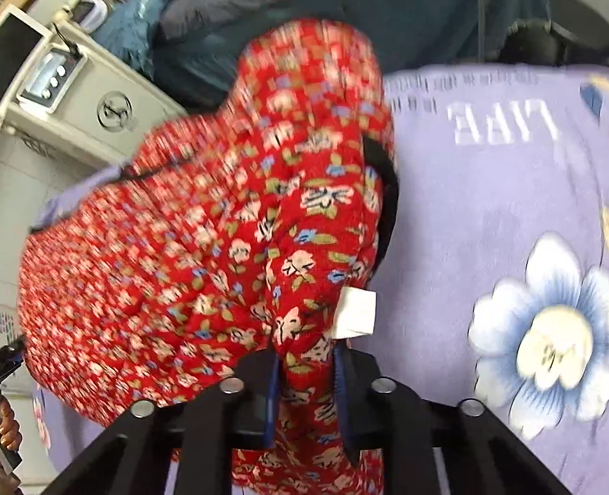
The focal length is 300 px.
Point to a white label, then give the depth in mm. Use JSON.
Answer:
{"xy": [357, 314], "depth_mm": 103}

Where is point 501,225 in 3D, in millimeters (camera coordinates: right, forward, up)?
(152, 189, 18)

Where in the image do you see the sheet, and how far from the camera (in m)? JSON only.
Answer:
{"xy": [522, 182], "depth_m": 0.186}

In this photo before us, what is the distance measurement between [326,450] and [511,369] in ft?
0.492

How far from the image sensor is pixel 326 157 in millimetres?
124

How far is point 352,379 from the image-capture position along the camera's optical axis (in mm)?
82

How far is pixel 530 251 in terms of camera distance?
17.3cm

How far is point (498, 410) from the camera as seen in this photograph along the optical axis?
0.154 meters

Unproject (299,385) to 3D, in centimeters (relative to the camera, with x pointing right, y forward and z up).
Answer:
(-0.2, 9.8, -5.0)

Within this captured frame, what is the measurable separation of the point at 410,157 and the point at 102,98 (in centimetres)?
103.9

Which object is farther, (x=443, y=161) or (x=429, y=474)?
(x=443, y=161)

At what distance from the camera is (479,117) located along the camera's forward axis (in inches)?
8.47

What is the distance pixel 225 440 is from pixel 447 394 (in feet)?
0.598

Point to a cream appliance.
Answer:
(67, 86)

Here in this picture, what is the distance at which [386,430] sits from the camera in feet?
0.200

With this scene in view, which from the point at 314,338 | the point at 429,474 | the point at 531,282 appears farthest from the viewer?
the point at 531,282

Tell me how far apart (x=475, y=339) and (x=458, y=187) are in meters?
0.121

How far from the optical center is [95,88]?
0.697 metres

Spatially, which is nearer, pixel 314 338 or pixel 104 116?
pixel 314 338

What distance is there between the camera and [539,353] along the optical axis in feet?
0.498
